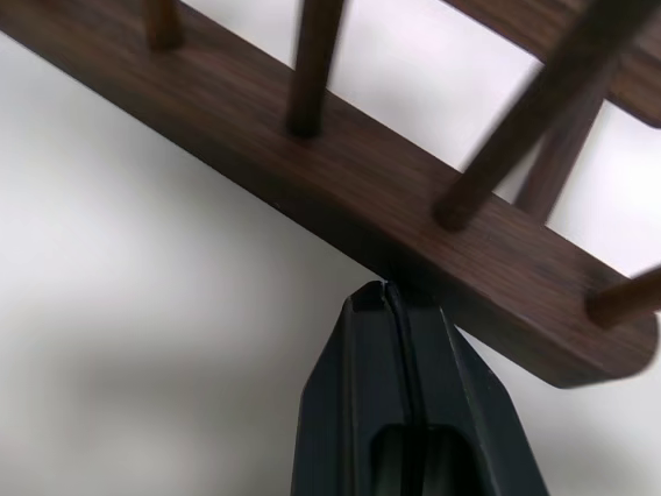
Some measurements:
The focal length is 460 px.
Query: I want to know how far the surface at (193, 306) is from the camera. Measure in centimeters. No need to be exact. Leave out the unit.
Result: 10
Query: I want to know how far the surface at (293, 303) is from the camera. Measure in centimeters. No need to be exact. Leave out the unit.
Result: 10
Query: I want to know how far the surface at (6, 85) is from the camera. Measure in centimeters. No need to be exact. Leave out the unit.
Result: 11
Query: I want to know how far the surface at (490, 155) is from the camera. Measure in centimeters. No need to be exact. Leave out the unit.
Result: 8
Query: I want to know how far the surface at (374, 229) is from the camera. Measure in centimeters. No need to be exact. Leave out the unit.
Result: 9
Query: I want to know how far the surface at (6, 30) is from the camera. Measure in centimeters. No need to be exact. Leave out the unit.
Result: 12
